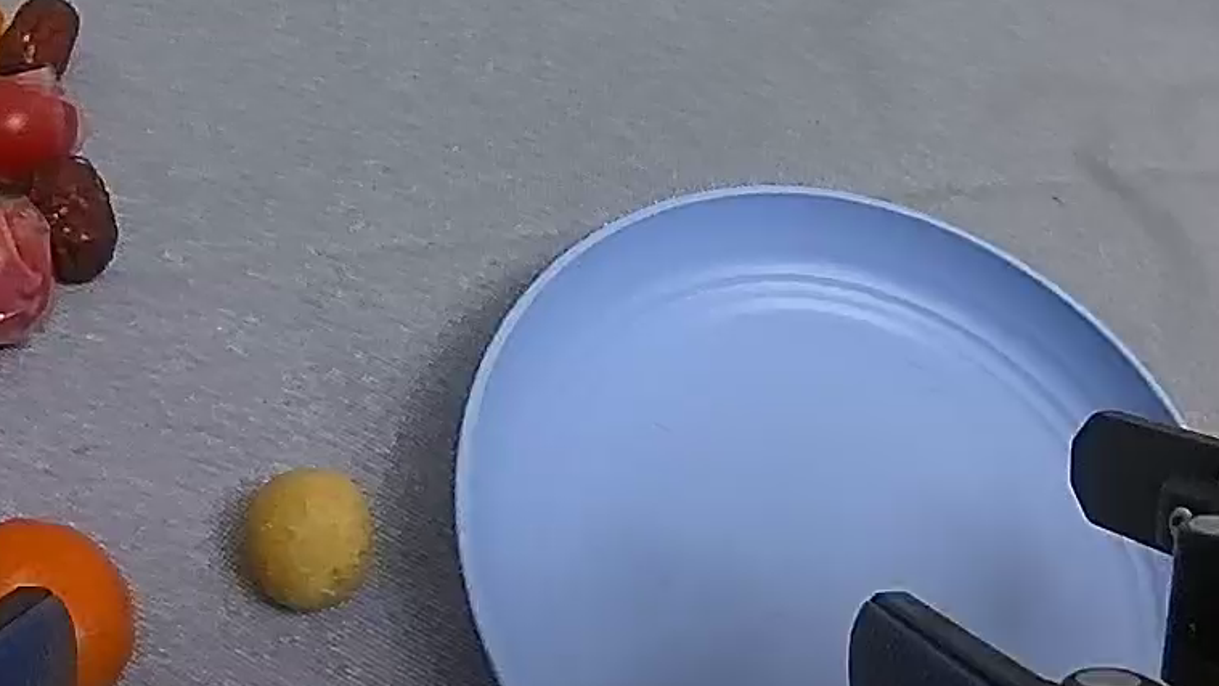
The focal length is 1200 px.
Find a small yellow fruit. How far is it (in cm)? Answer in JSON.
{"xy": [310, 542], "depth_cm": 23.3}
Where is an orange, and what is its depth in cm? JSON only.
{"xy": [24, 548], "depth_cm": 20.8}
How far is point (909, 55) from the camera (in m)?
0.394
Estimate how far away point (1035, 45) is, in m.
0.415
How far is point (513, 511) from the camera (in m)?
0.247
